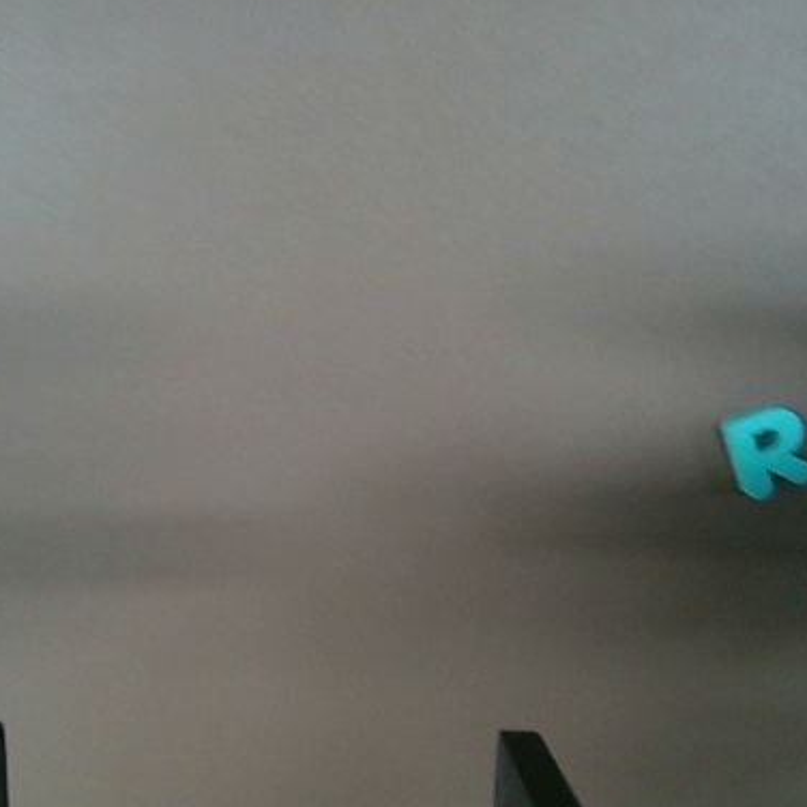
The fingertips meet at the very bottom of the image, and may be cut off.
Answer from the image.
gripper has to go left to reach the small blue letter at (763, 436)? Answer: no
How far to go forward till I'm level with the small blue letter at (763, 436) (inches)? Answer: 6.4 inches
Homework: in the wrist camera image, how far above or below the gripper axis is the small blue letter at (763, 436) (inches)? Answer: up: 2.2 inches
